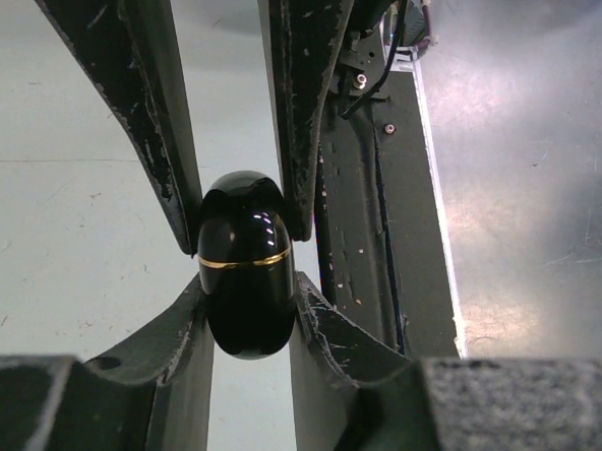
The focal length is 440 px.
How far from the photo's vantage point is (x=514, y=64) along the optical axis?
1.767 ft

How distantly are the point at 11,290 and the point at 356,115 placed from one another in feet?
1.091

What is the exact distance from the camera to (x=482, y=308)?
1.417 ft

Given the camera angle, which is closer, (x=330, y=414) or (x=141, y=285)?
(x=330, y=414)

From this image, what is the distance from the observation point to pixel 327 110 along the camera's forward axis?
16.68 inches

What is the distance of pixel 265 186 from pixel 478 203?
0.402 meters

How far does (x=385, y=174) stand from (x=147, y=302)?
0.248m

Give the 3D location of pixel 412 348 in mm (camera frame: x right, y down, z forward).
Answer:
(96, 108, 391)

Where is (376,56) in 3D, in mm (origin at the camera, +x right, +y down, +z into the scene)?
(76, -172, 453)

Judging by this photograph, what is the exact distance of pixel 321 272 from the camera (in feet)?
1.254

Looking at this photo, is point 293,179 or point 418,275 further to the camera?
point 418,275

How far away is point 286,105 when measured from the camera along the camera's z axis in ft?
0.291

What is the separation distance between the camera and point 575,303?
47.6 centimetres

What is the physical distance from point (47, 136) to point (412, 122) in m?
0.340

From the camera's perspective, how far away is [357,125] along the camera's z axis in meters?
0.432

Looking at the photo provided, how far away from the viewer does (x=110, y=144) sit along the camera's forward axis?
34.2 centimetres

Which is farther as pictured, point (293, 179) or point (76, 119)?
point (76, 119)

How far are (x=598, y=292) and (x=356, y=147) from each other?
30.7cm

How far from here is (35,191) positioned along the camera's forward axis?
1.025ft

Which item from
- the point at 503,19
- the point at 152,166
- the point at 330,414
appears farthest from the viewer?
the point at 503,19

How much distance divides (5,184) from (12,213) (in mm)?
24

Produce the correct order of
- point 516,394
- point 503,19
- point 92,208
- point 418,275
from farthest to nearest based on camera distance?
point 503,19
point 418,275
point 92,208
point 516,394

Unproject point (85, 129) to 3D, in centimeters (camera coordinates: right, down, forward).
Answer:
(-17.4, -7.8, 33.8)
